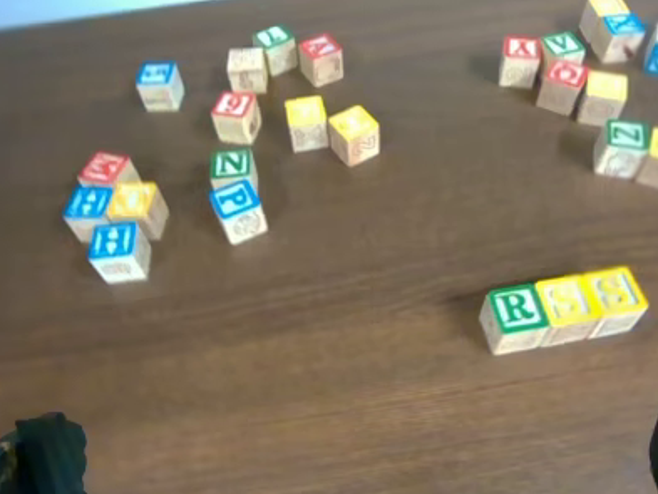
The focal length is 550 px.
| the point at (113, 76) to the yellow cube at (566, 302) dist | 46.2 cm. |
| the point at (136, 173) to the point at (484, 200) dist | 27.2 cm. |
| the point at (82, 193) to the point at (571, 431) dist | 36.6 cm. |
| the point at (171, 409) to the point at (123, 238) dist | 12.2 cm. |
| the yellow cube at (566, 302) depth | 32.1 cm. |
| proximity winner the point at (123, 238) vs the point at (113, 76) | The point at (123, 238). |
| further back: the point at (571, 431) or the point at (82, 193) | The point at (82, 193). |
